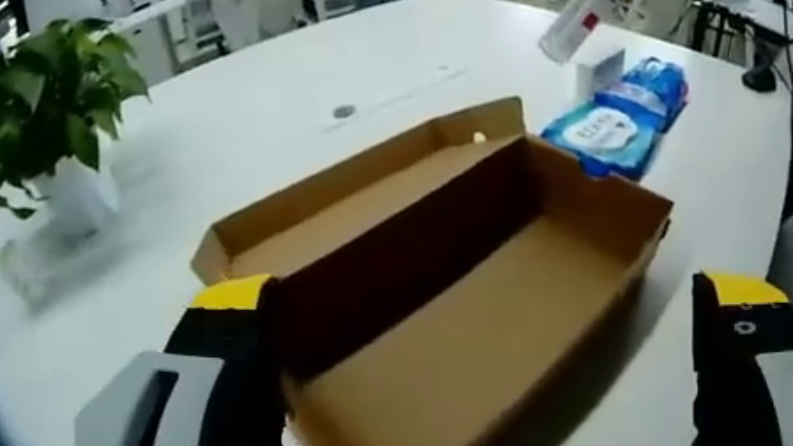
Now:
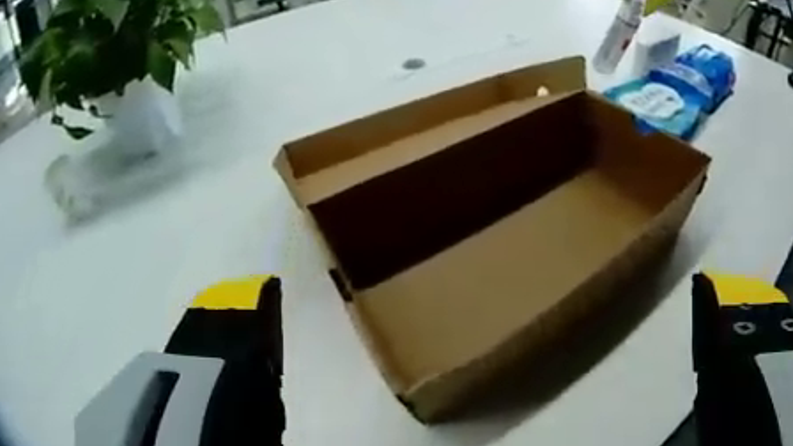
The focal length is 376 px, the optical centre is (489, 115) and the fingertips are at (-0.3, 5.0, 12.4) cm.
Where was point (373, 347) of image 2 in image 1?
out of view
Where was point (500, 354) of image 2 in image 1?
[475, 442]
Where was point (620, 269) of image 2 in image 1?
[593, 331]
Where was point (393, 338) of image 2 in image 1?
[356, 432]
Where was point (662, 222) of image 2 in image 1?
[630, 277]
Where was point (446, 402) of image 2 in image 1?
out of view
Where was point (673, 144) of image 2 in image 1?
[629, 188]
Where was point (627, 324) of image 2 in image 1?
[603, 384]
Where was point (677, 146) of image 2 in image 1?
[633, 190]
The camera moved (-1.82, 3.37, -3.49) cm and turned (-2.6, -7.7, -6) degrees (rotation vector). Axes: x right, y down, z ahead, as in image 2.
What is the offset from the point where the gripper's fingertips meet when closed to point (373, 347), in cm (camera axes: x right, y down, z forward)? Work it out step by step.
Same point in image 1: out of view, so can't triangulate
Depth ≈ 16.0 cm
Right of the camera ≈ -6.0 cm
Down from the camera ≈ 12.0 cm
Offset = (right, down, depth) - fingertips = (-6.0, 12.0, 16.0) - (-0.3, 5.0, 12.4) = (-5.7, 7.0, 3.6) cm
Between the fingers? no
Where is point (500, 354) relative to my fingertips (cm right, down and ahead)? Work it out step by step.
Same point in image 1: (475, 442)
Lens distortion: too large to triangulate
Depth ≈ 17.5 cm
Right of the camera ≈ 0.6 cm
Down from the camera ≈ 13.1 cm
Offset = (right, down, depth) - fingertips = (0.6, 13.1, 17.5) - (-0.3, 5.0, 12.4) = (0.9, 8.1, 5.1) cm
Between the fingers? no
